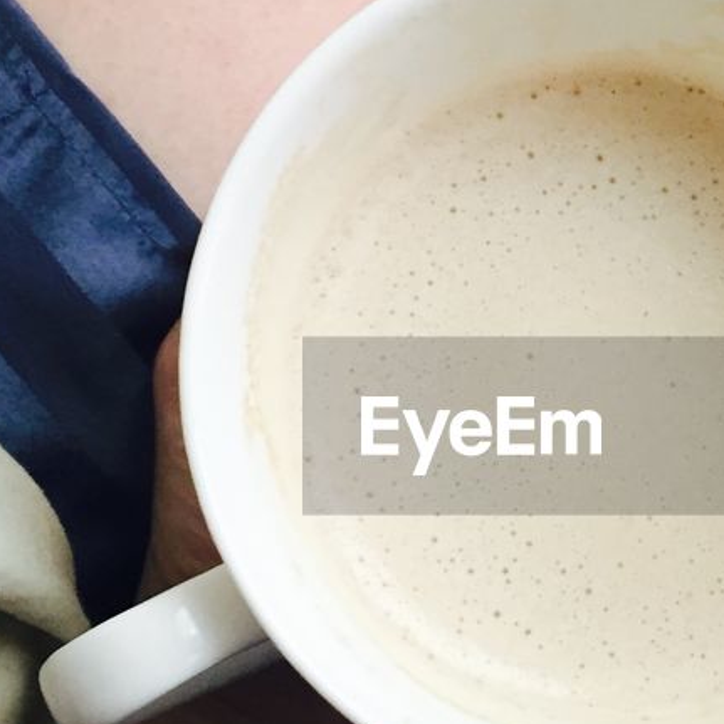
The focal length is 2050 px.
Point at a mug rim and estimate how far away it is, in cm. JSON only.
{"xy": [236, 284], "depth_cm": 22.4}
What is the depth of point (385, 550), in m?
0.251
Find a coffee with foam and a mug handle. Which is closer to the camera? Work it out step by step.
Coffee with foam: at (612, 264), depth ≈ 25.3 cm
Mug handle: at (155, 657), depth ≈ 21.5 cm
Depths: 21.5 < 25.3
Closer to the camera: mug handle
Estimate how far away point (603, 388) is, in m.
0.247
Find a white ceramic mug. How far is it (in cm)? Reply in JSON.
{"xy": [464, 56], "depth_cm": 24.1}
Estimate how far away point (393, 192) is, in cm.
25.2
